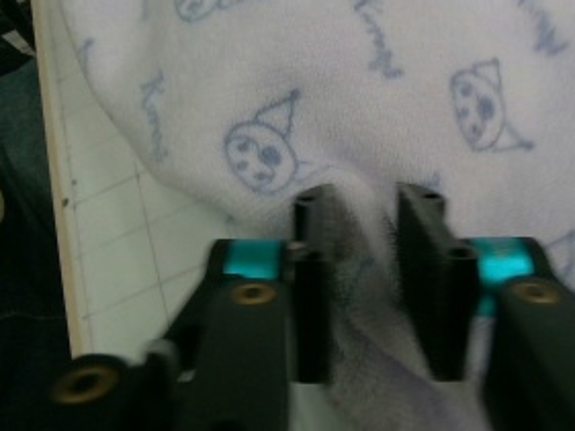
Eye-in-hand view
<question>Tell me the distance from the camera to the towel at column 500, row 54. (Unit: mm)</question>
<answer>110 mm</answer>
<question>The spot at pixel column 35, row 213 is further than the spot at pixel column 189, row 23 by how much, in mm?</question>
<answer>156 mm</answer>
<question>Which has the larger distance to the camera, the spot at pixel column 451, row 17 or the spot at pixel column 420, row 213?</question>
<answer>the spot at pixel column 451, row 17</answer>
<question>How far do you reckon the spot at pixel column 420, row 213 is from the towel at column 500, row 54, in mm?</question>
<answer>57 mm</answer>
